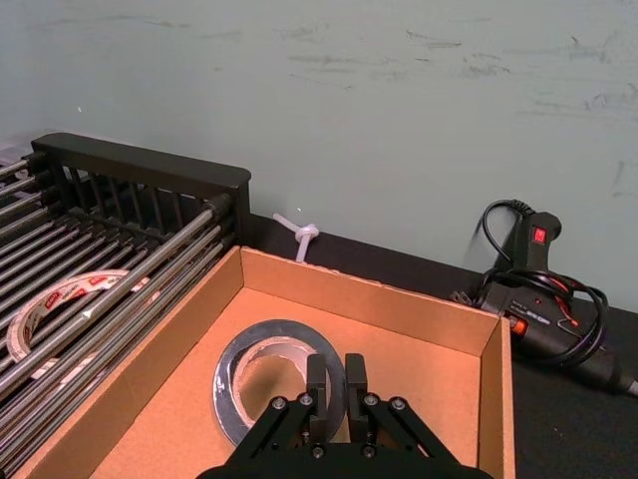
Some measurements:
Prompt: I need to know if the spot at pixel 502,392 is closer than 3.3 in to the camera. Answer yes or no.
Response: No

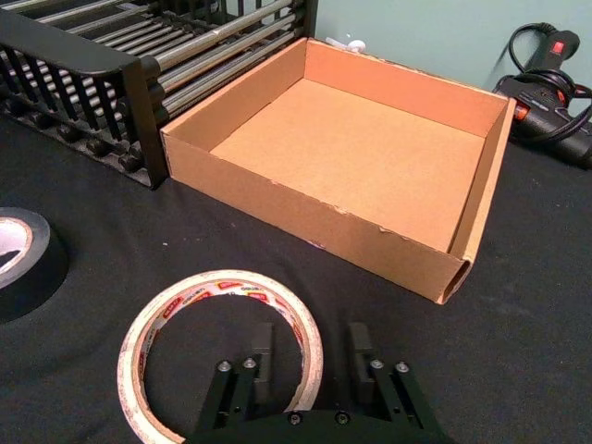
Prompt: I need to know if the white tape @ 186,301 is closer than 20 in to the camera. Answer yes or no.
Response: Yes

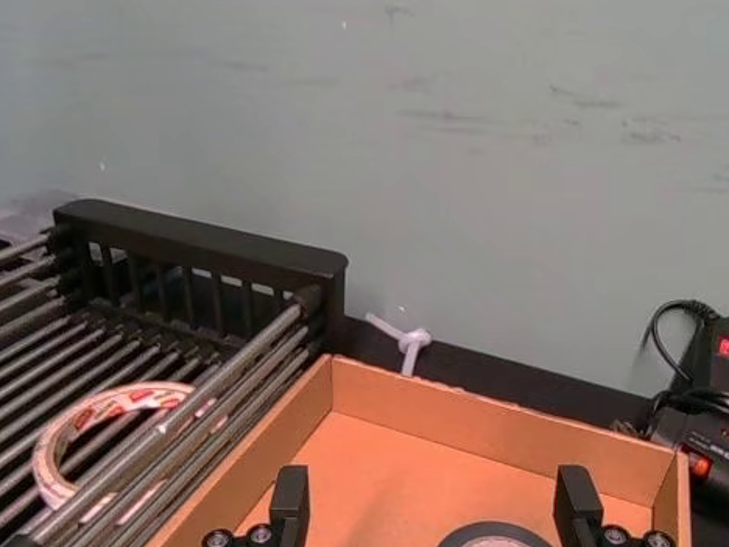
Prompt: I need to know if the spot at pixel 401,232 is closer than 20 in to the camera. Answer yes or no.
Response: Yes

